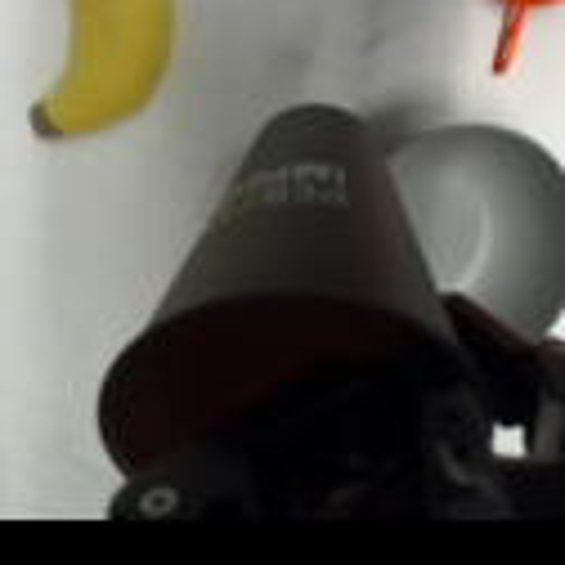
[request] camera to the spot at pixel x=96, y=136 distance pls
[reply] approx. 35.6 cm
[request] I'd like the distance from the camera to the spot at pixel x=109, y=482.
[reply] approx. 44.6 cm
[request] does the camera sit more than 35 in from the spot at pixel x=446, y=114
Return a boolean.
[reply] false
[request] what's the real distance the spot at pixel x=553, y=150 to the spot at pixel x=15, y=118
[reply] approx. 37.6 cm
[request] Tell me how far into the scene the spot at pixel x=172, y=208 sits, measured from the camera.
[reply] approx. 37.8 cm
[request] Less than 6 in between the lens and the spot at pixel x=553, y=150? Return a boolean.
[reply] false
